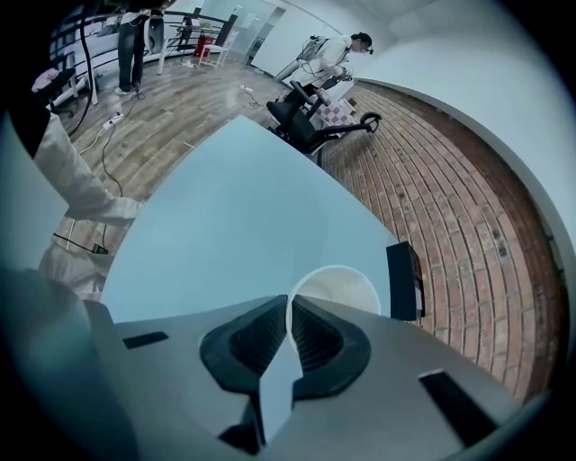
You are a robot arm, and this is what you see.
In camera coordinates, the point at column 211, row 282 has a depth of 149mm.
The distance from the camera to the point at column 410, row 262 is 338mm.
The point at column 293, row 213 lies at roughly 255mm from the camera.
The point at column 310, row 192 is at a depth of 300mm.
The point at column 310, row 192 lies at a distance from the point at column 277, row 251 of about 162mm.
From the viewpoint of this photo, the point at column 277, row 251 is 213mm away.
Ranking the point at column 226, row 298 and the point at column 277, row 119 by depth, the farther comes out as the point at column 277, row 119.
The distance of the point at column 211, row 282 from the point at column 410, row 262 is about 518mm.
